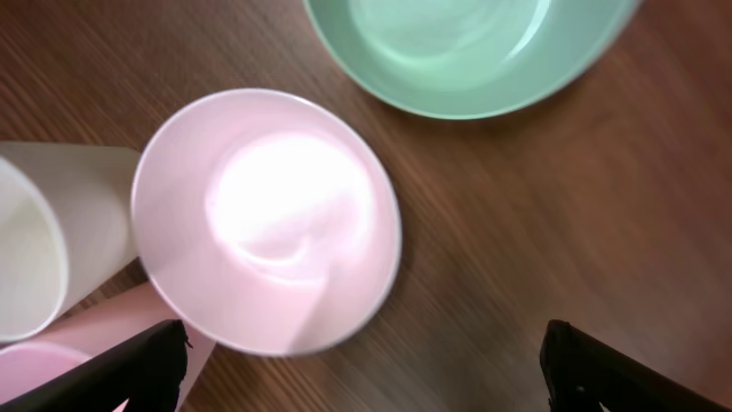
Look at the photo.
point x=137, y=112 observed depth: 203 mm
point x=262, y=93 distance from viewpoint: 150 mm
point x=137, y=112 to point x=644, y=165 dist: 266 mm
